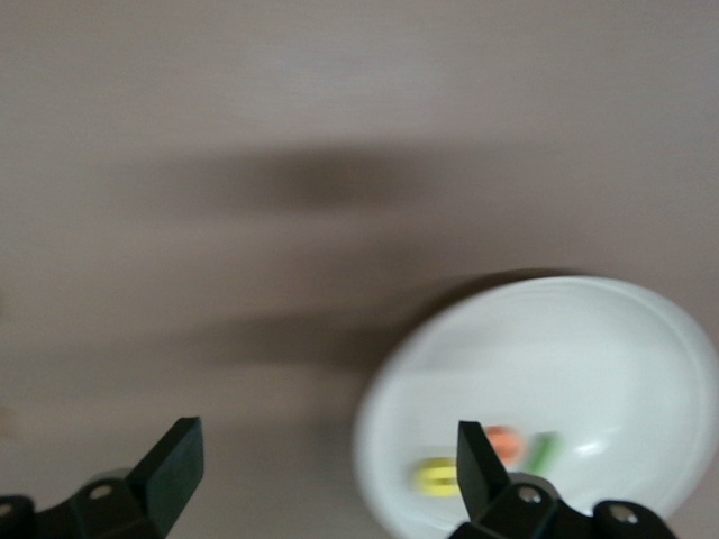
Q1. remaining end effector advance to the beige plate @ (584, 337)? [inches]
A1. Approximately 3.3 in

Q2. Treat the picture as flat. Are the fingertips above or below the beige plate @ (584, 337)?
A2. Below

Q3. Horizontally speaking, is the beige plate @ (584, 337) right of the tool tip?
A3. Yes

